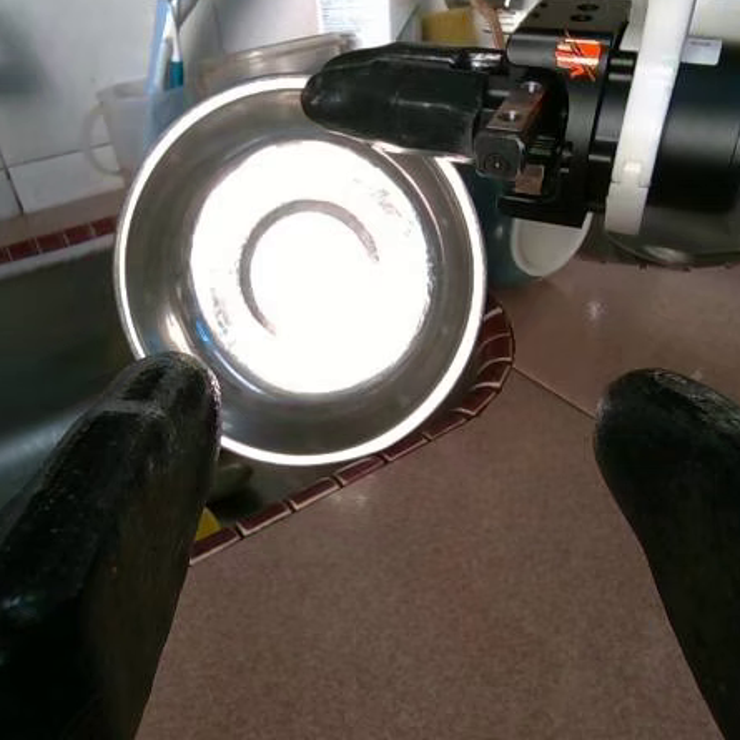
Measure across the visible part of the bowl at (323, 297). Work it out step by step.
Actual size ≈ 14.7 cm
Edges: (133, 183), (458, 378)
Apparent size = √((458 - 133)² + (378 - 183)²) = 379 px
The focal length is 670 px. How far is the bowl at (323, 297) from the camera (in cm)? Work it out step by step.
Depth = focal length × actual size / apparent size = 670 × 14.7 / 379 = 26.0 cm
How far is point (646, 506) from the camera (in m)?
0.089
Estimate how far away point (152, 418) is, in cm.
8.0
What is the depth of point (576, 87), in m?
0.185
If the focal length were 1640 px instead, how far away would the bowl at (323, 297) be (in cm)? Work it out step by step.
Depth = focal length × actual size / apparent size = 1640 × 14.7 / 379 = 63.6 cm
